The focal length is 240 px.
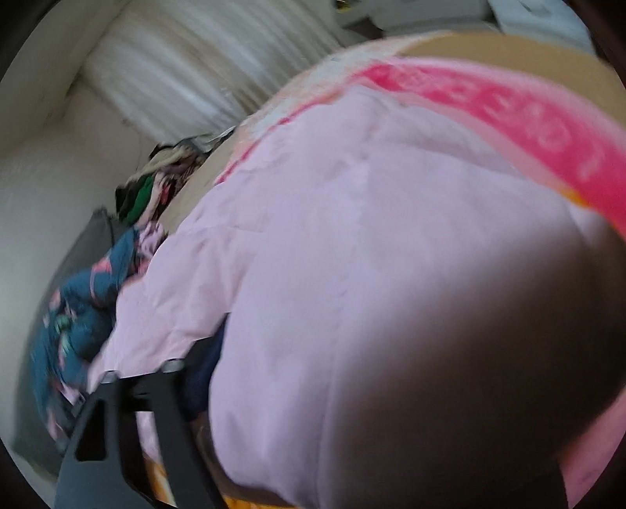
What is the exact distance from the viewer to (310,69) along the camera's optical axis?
1.024 metres

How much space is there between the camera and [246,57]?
1.684 metres

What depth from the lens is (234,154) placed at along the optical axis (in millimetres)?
781

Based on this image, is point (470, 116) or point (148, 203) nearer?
point (470, 116)

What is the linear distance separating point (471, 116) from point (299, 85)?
0.948 meters

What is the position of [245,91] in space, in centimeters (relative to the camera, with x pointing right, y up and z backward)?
(-64.4, 164.3, -190.0)

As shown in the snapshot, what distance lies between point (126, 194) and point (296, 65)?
2.081m

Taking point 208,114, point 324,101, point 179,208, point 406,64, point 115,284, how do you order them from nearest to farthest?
point 406,64
point 324,101
point 115,284
point 179,208
point 208,114

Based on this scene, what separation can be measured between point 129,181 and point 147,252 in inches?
62.92

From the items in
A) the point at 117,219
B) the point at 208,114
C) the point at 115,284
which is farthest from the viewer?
the point at 208,114

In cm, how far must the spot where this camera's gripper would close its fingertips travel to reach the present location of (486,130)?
20.4

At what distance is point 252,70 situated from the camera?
1.792 meters

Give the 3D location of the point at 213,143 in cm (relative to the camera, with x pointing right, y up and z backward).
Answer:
(-102.1, 119.3, -217.5)

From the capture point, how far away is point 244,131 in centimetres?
102.2

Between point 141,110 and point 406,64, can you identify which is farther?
point 141,110

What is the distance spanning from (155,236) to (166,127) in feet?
6.152

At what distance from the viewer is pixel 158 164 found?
1.776 meters

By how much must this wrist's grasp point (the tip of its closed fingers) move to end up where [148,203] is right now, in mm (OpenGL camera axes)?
(-1377, 492, -1535)

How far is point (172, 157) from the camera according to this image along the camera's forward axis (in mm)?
1822

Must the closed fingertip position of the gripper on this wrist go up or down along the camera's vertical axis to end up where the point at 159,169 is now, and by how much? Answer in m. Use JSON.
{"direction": "up", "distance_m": 0.830}

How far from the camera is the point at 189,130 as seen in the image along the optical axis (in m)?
2.072

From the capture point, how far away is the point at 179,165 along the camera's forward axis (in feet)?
6.175

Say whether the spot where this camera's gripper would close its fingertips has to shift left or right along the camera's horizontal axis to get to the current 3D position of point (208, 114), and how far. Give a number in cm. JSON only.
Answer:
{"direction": "left", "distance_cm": 108.2}

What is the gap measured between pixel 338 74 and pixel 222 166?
0.551m

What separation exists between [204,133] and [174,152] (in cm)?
45.0

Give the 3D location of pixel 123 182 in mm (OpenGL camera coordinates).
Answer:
(-2169, 862, -2055)

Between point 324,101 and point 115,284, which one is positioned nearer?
point 324,101
